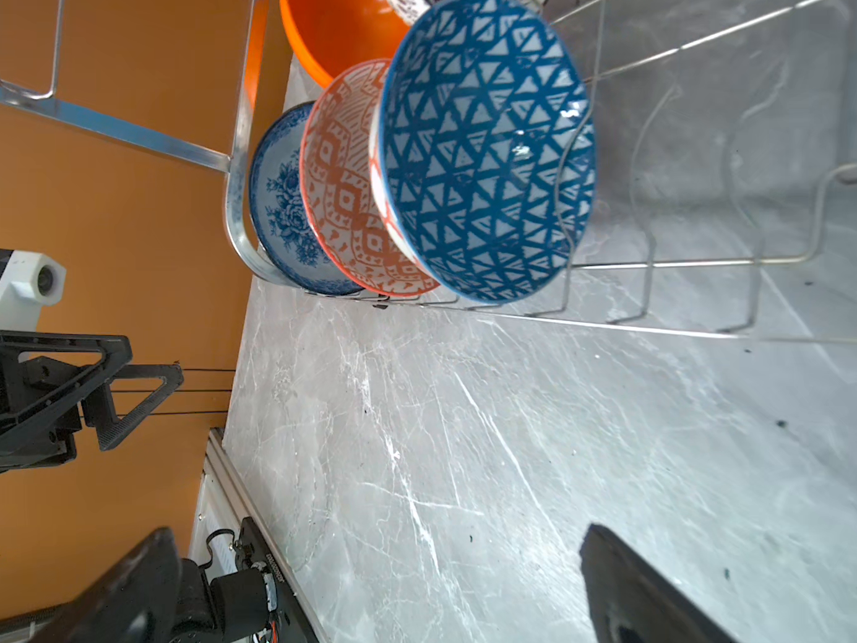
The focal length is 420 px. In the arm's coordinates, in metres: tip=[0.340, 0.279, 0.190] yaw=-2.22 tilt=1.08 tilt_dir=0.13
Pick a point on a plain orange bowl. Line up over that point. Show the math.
Plain orange bowl: at (341, 23)
Going straight down, the gripper lands at: (663, 471)
Offset right in the image ≈ -0.133 m
Offset up in the image ≈ 0.281 m
Image right, in the arm's axes = (cos(yaw), sin(yaw)) = (cos(-2.22), sin(-2.22)) = (-0.605, -0.797)
Image up, in the arm's axes = (-sin(yaw), cos(yaw)) = (0.797, -0.605)
Move = offset right * image right + offset up * image up = -0.133 * (-0.605, -0.797) + 0.281 * (0.797, -0.605) = (0.304, -0.064) m
Target = tip + move = (0.340, 0.279) + (0.304, -0.064) = (0.644, 0.215) m
Distance to move = sqrt(0.304^2 + (-0.064)^2) = 0.311 m
Lined up before moving (within 0.02 m)? 0.311 >= 0.02, so no
